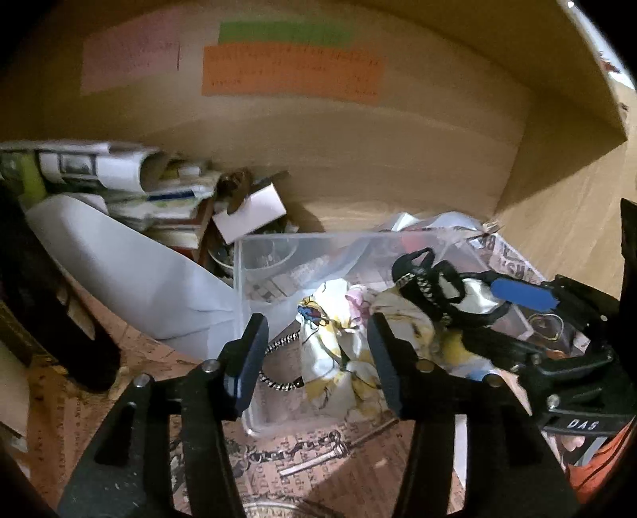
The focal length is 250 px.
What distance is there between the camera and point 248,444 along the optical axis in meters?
0.141

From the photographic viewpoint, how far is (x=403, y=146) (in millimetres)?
296

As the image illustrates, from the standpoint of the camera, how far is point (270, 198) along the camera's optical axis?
9.35 inches

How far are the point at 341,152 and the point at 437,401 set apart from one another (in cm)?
29.0

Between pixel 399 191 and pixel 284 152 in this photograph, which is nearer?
pixel 284 152

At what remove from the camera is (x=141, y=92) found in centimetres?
17.4

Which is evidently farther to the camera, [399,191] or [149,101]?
[399,191]

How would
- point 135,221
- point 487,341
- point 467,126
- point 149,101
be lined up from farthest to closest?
point 467,126 → point 149,101 → point 135,221 → point 487,341

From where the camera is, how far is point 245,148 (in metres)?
0.261

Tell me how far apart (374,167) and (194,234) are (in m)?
0.242

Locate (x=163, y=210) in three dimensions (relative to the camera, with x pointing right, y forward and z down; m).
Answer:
(-0.124, 0.164, -0.037)

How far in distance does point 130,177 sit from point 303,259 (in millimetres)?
185

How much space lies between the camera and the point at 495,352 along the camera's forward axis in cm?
10.2

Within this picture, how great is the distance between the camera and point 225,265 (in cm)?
23.7

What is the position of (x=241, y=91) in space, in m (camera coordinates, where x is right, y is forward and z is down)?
(-0.084, 0.214, -0.182)

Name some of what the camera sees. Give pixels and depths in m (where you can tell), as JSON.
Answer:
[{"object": "curved white sheet", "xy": [131, 279], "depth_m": 0.155}, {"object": "floral fabric scrunchie", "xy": [339, 346]}, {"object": "small white box", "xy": [250, 210], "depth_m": 0.236}, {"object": "clear plastic bin", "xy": [254, 255]}, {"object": "green strip", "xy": [287, 34]}, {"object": "printed newspaper-style mat", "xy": [311, 458], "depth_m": 0.139}]

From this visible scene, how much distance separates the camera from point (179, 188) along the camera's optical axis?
7.08 inches

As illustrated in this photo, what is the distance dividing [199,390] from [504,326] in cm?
26.6
